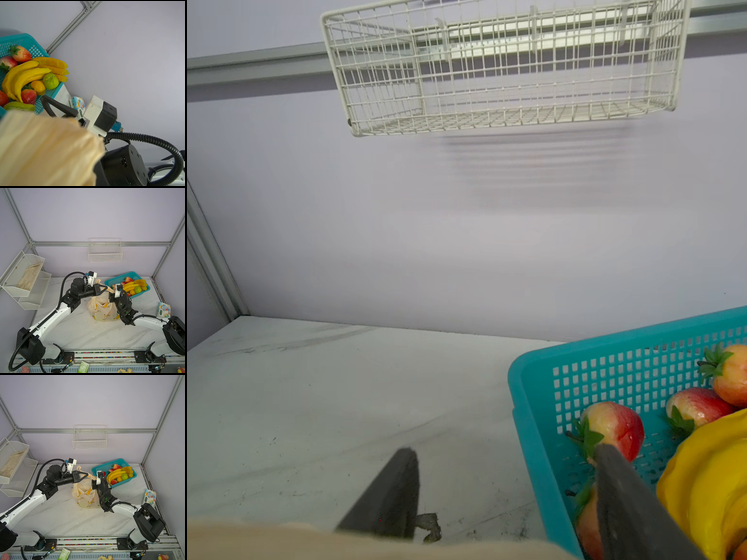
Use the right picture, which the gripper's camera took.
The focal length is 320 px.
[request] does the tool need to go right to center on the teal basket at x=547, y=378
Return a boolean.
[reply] true
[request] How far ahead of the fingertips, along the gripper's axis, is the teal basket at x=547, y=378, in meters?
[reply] 0.194
